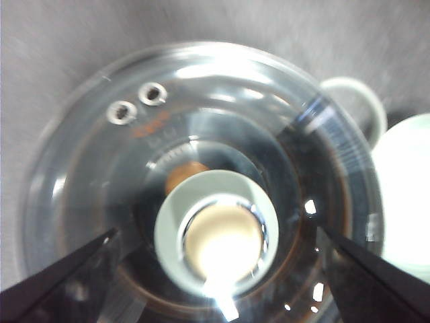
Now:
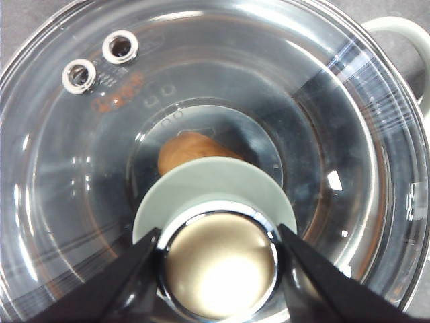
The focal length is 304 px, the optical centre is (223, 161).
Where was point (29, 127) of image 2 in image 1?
[70, 151]
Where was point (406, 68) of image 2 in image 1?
[371, 124]
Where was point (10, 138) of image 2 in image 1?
[54, 158]
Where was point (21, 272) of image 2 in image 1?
hidden
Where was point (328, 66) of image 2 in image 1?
[304, 117]
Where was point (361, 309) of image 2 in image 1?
on the gripper
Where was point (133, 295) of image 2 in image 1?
on the gripper
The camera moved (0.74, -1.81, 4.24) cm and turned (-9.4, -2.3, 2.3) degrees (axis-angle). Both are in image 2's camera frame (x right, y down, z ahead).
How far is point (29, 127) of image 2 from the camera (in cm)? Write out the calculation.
Match in image 1: (70, 151)
Lens distortion: small
Corrected for the turn = (70, 151) rotated by (9.4, 2.3, -2.3) degrees = (81, 107)
Parallax in x = 81 - 29 = 52 px
Pixels from centre = 81 - 223 = -142 px
Depth = (focal length * move right - pixels from centre * move ahead) / parallax = (304 * 0.74 - (-142) * 4.24) / 52 = (224.96 - (-602.08)) / 52 = 827.04 / 52 = 15.9 cm
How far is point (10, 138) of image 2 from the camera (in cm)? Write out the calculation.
Match in image 1: (54, 158)
Lens distortion: small
Corrected for the turn = (54, 158) rotated by (9.4, 2.3, -2.3) degrees = (67, 115)
Parallax in x = 67 - 10 = 57 px
Pixels from centre = 67 - 223 = -156 px
Depth = (focal length * move right - pixels from centre * move ahead) / parallax = (304 * 0.74 - (-156) * 4.24) / 57 = (224.96 - (-661.44)) / 57 = 886.4 / 57 = 15.6 cm
